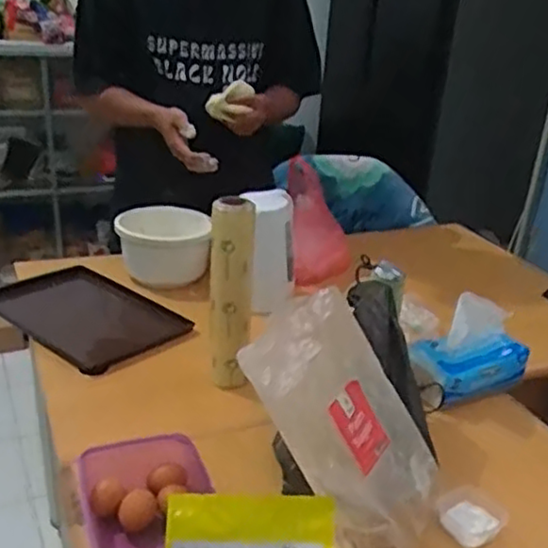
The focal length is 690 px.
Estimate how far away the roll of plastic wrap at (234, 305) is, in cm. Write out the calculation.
Edges: (233, 196), (227, 390)
True span: about 30.3 cm
Apparent span = sqrt((233 - 227)^2 + (390 - 196)^2) = 194 px
Depth = focal length * true span / apparent span = 690 * 30.3 / 194 = 107.8 cm
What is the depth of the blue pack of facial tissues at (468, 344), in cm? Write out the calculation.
Edges: (417, 383), (529, 349)
True span: about 19.4 cm
Apparent span = sqrt((529 - 417)^2 + (383 - 349)^2) = 117 px
Depth = focal length * true span / apparent span = 690 * 19.4 / 117 = 114.4 cm
